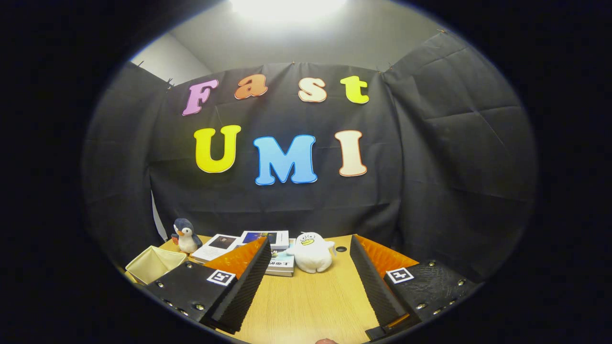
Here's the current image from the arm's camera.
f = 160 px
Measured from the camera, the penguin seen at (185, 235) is 0.51 meters away.
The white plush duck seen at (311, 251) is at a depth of 0.52 meters.
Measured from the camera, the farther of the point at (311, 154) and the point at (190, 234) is the point at (311, 154).
